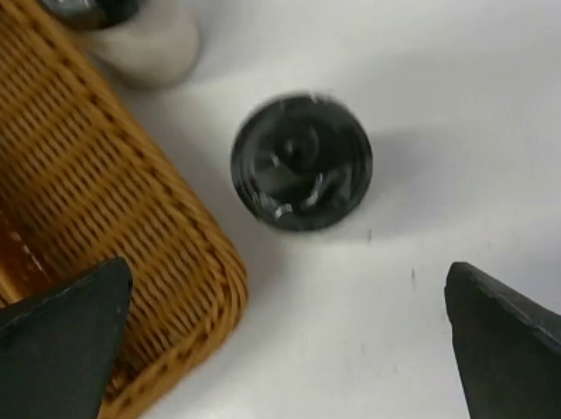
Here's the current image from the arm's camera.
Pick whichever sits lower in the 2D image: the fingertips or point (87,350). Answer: point (87,350)
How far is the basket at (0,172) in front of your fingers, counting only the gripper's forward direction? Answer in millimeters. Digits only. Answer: 155
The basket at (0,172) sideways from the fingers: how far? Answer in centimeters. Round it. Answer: left: 19
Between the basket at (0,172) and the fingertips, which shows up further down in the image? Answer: the fingertips
